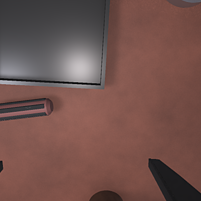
### What is the screwdriver's position relative to the fingertips, in the tool frame?
1) 71 mm to the left, 11 mm up and 69 mm forward
2) 71 mm to the right, 11 mm up and 69 mm forward
1

### Estimate the sideways and vertical offset of the tray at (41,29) from the gripper's line of sight.
1) 43 mm to the left and 94 mm up
2) 43 mm to the right and 94 mm down
3) 43 mm to the left and 94 mm down
4) 43 mm to the right and 94 mm up
1

